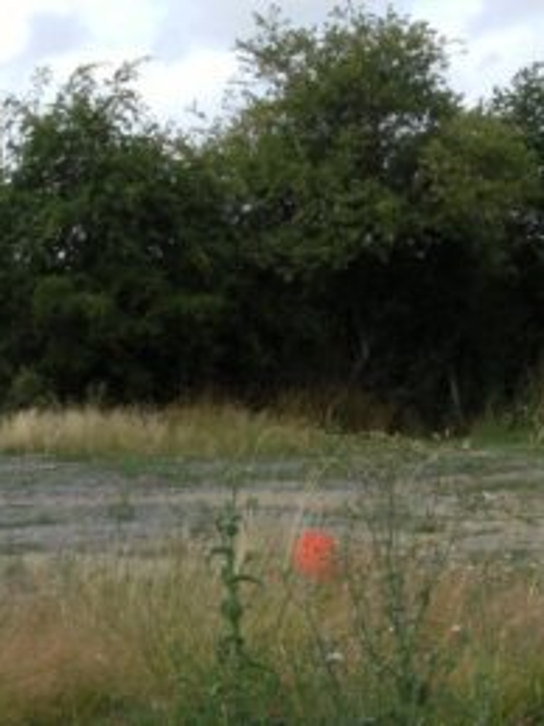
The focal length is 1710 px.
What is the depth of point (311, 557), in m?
6.488
